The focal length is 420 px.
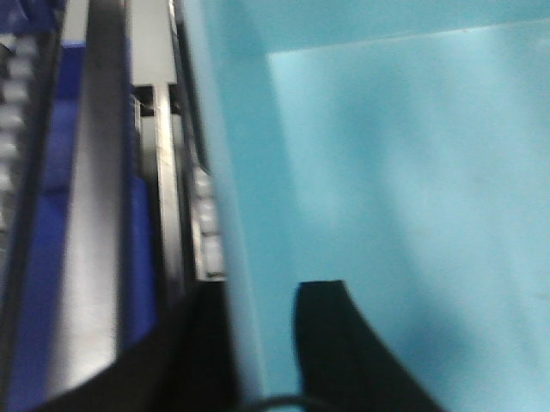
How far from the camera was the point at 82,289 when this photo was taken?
0.262 meters

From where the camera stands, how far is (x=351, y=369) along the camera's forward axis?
7.5 centimetres

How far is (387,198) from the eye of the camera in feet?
0.660

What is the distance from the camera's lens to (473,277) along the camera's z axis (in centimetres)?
19.7

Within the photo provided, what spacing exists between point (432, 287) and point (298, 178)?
0.266 feet

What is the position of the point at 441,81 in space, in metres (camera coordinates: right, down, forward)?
(0.087, -0.053, 0.213)

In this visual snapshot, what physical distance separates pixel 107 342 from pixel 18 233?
142 millimetres

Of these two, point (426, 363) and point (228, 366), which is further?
point (426, 363)

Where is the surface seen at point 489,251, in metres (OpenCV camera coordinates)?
(0.103, 0.030, 0.198)

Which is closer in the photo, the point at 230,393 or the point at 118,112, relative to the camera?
the point at 230,393

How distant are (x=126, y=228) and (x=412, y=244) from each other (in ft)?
0.628

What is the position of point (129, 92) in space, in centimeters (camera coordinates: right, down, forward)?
(-11.8, -8.3, 36.9)

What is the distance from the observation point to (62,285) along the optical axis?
0.861ft

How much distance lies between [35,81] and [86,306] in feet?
0.958

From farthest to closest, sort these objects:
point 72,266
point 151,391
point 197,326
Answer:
point 72,266, point 197,326, point 151,391

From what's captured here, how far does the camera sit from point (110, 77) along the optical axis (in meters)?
0.372

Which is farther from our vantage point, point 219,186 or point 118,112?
point 118,112

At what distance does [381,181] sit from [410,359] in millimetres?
85

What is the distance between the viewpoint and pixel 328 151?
20.7 cm

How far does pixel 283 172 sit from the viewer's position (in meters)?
0.213

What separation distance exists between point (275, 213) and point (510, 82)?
0.438 feet

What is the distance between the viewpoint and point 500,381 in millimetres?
189

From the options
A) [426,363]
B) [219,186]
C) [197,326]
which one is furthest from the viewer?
[426,363]
